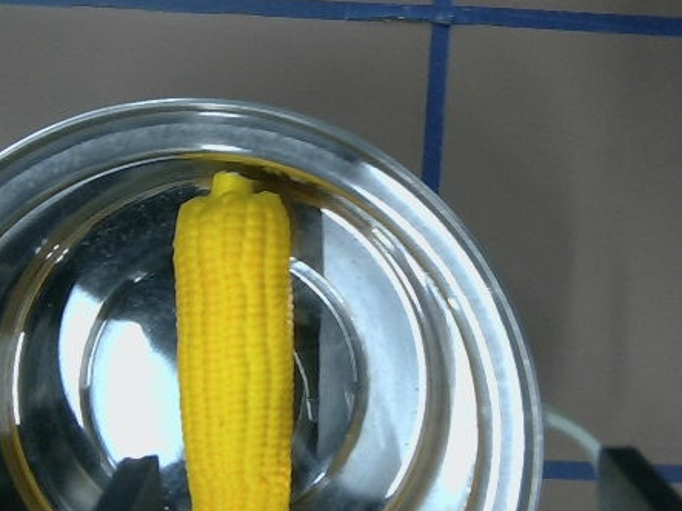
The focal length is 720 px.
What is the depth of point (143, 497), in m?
0.133
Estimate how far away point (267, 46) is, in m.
0.373
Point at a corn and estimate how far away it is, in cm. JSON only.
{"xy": [234, 230], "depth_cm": 27.9}
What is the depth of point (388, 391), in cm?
33.9
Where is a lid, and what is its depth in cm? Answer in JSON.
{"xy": [13, 370], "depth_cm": 31.0}
